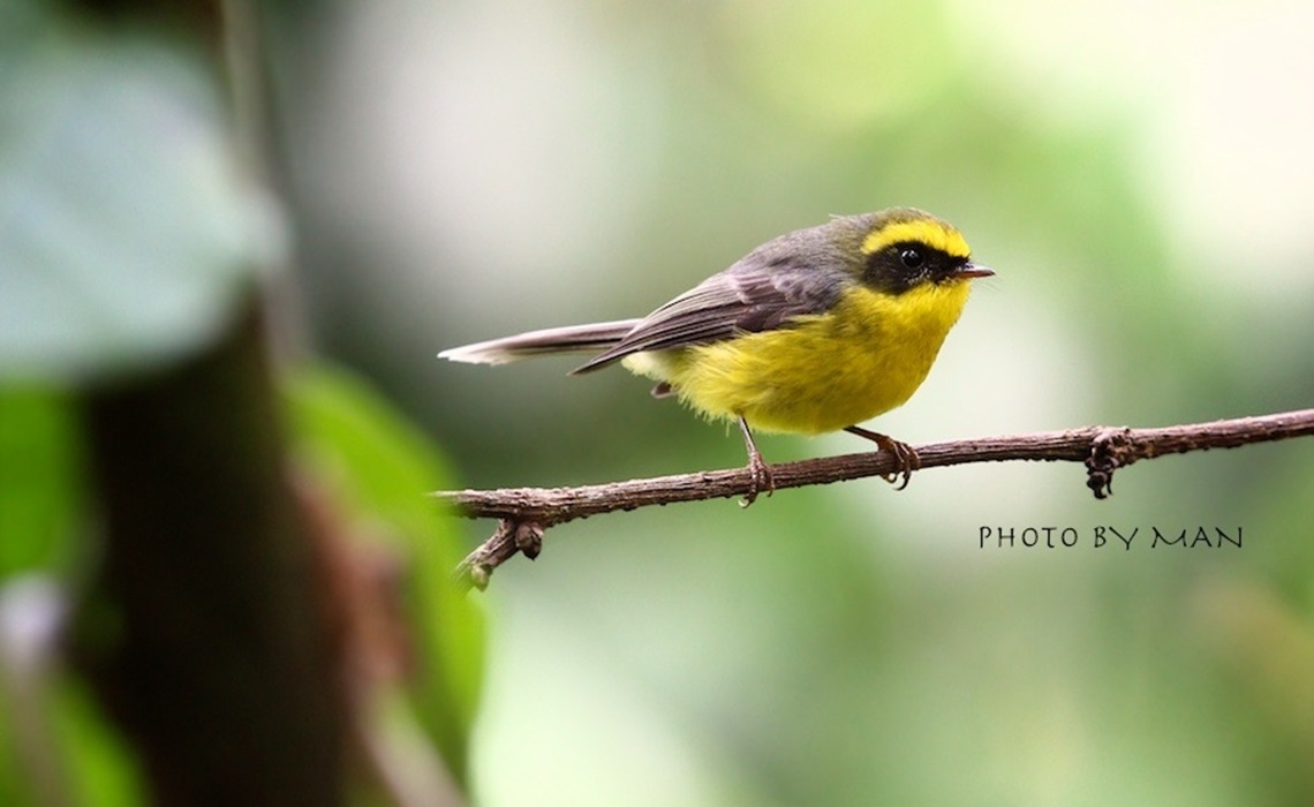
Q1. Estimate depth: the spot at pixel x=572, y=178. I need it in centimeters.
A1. about 47.8 cm

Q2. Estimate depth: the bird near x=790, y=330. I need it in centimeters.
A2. about 44.2 cm

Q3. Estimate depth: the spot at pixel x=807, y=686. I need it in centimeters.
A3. about 46.2 cm

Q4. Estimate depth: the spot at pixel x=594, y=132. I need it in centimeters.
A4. about 47.7 cm

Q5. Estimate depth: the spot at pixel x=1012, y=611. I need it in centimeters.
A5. about 49.5 cm

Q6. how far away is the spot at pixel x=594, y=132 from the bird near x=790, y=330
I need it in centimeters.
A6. about 6.8 cm

